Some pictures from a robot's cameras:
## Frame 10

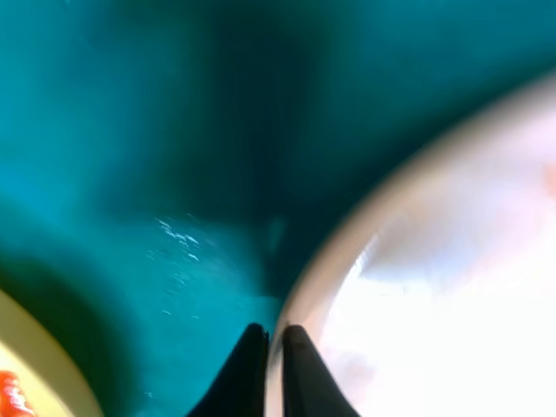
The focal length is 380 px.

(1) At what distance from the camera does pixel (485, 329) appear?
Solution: That's 4.3in.
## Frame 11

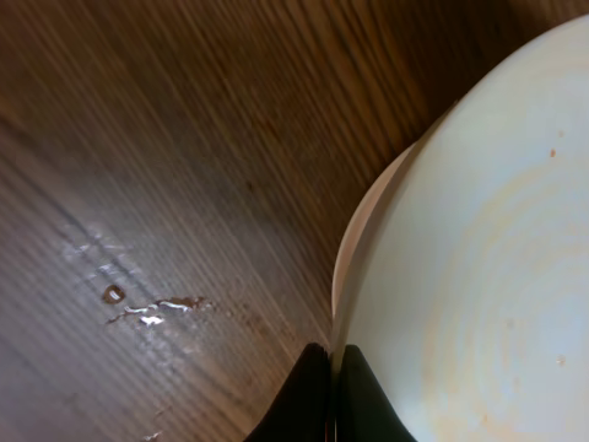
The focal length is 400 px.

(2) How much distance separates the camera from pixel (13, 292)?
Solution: Somewhere near 8.5in.
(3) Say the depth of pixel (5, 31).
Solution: It's roughly 7.1in from the lens.
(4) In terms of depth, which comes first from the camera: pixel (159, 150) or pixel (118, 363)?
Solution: Going with pixel (159, 150).
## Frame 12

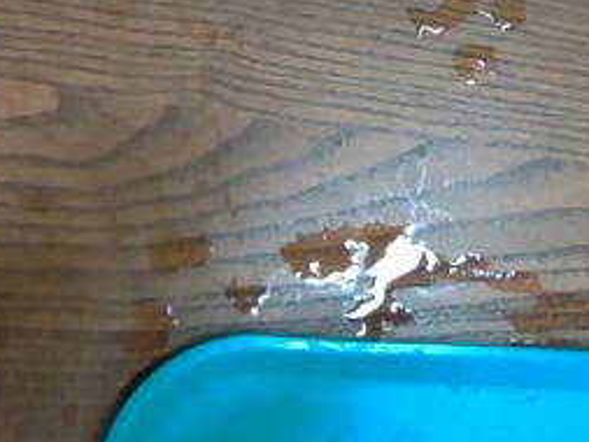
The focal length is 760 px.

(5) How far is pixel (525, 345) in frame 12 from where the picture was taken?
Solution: Roughly 11.1in from the viewpoint.
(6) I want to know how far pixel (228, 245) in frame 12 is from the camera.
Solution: Looks like 10.9in.
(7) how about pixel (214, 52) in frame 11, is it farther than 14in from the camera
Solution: nope
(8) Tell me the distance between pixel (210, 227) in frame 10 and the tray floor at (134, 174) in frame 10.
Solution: That's roughly 0.9in.
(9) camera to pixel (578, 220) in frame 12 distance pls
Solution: 11.3in or so.
